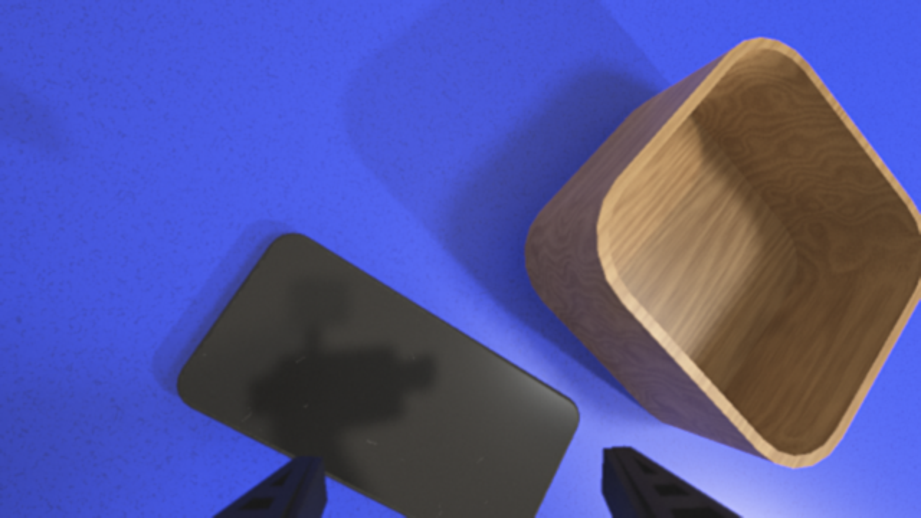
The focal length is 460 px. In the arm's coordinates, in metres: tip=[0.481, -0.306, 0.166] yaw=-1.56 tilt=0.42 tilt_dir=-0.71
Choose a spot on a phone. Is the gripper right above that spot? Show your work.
Phone: pixel (377, 390)
Where the gripper would land: (403, 398)
Gap right in the picture ≈ -0.011 m
Gap up in the picture ≈ 0.004 m
Picture right, in the arm's axes = (cos(yaw), sin(yaw)) = (cos(-1.56), sin(-1.56)) = (0.011, -1.000)
Picture up, in the arm's axes = (-sin(yaw), cos(yaw)) = (1.000, 0.011)
Move = gap right × picture right + gap up × picture up = -0.011 × (0.011, -1.000) + 0.004 × (1.000, 0.011) = (0.004, 0.011) m
Target = tip + move = (0.481, -0.306) + (0.004, 0.011) = (0.485, -0.295) m
Length of the move = √(0.004² + 0.011²) = 0.012 m
Lined up (within 0.02 m)? 0.012 < 0.02, so yes
